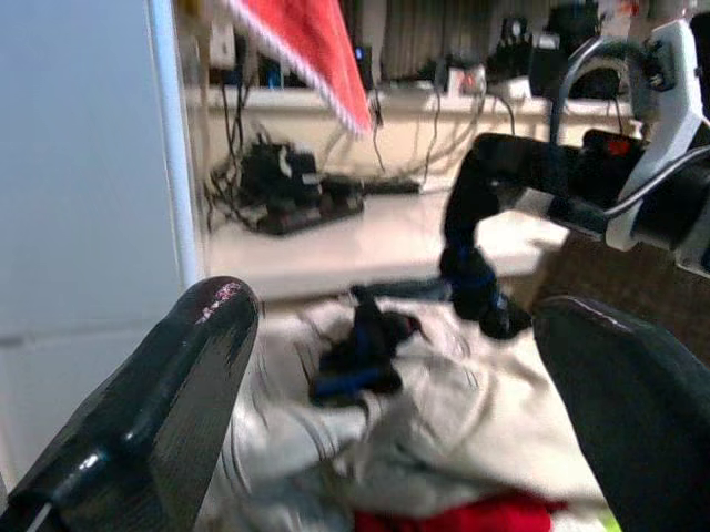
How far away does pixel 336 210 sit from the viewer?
0.893 m

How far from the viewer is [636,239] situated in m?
0.242

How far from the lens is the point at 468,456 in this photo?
32.3cm

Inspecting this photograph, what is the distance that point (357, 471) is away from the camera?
31.8 cm

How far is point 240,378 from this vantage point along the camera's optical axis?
9.2 centimetres

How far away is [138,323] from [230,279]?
0.259 m

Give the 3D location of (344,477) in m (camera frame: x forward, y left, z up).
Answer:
(0.317, 0.010, -0.149)

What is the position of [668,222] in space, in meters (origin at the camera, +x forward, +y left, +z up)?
(0.229, -0.158, 0.022)

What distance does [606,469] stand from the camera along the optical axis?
8.0 centimetres

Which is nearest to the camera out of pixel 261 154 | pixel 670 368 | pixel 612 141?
pixel 670 368

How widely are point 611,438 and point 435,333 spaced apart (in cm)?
34.3

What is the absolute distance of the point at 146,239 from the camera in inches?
11.94

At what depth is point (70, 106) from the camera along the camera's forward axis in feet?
0.859

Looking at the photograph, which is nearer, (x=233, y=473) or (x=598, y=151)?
(x=598, y=151)

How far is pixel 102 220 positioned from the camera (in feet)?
0.946

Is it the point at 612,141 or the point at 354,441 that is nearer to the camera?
the point at 612,141

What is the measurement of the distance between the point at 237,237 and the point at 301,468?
0.552 metres

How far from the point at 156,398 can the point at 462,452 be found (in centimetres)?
30.7

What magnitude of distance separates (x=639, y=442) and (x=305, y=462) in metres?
0.278

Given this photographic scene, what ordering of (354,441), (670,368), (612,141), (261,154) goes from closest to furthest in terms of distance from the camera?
1. (670,368)
2. (612,141)
3. (354,441)
4. (261,154)

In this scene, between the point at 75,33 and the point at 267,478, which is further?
the point at 267,478

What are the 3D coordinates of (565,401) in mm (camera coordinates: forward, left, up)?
(91, -42, -28)

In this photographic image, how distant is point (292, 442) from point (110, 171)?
21.2cm
